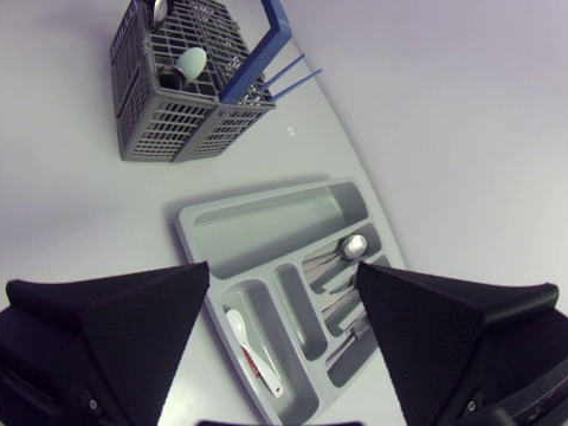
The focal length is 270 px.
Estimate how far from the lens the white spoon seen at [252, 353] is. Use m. 0.273
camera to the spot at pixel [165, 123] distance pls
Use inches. 8.9
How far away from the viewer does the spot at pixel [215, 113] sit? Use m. 0.234
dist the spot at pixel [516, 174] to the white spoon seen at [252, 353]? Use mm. 667
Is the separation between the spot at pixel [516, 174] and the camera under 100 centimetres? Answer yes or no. yes
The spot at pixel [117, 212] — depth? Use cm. 23.7
